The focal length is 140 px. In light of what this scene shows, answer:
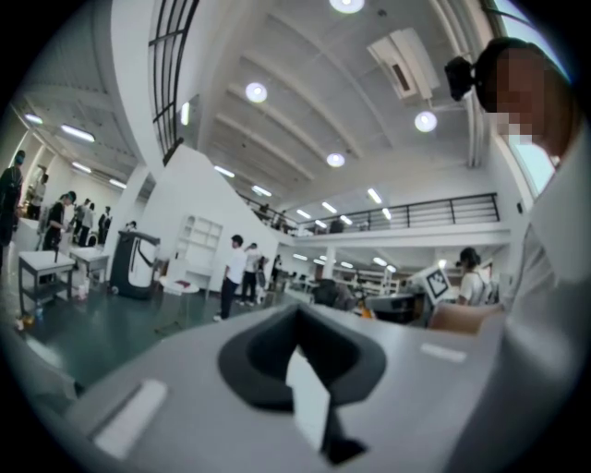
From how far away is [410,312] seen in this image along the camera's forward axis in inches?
8.38

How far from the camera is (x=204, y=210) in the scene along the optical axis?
3.06 m

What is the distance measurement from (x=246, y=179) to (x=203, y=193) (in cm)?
492.6

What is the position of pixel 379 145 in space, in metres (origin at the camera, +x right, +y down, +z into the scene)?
(3.024, -3.298, 4.076)

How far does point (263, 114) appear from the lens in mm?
3935

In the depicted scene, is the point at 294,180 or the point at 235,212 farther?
the point at 294,180

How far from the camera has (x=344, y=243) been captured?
443.9 centimetres

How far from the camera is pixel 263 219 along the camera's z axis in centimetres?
610.1

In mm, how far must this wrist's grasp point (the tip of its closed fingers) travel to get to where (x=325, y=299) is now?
2624

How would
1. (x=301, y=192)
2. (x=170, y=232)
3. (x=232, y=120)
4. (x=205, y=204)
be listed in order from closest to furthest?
(x=170, y=232), (x=205, y=204), (x=232, y=120), (x=301, y=192)

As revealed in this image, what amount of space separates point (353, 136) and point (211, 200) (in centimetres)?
504.2

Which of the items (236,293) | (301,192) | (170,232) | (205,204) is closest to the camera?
(170,232)

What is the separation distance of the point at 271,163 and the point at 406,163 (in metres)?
5.64

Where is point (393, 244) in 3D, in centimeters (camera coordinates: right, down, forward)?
(257.4, 21.2, 324.8)

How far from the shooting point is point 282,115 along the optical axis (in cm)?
398.2

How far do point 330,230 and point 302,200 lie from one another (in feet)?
7.42

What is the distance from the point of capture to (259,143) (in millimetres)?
5184

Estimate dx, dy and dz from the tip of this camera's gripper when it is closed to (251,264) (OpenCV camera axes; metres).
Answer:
(-1.106, 0.643, 3.178)

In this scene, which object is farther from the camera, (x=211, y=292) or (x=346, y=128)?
(x=346, y=128)

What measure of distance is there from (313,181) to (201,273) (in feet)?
20.10

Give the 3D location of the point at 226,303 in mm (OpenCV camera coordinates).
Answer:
(-1123, 1084, 1982)

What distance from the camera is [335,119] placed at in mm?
3691

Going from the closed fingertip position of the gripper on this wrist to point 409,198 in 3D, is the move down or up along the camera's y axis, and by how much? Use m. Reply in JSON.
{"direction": "up", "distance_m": 1.177}

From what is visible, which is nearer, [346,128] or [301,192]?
[346,128]

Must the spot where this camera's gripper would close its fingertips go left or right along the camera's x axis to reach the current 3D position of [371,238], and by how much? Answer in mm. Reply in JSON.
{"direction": "right", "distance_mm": 2179}

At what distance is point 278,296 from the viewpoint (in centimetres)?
517.7

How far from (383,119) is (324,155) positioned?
8.655ft
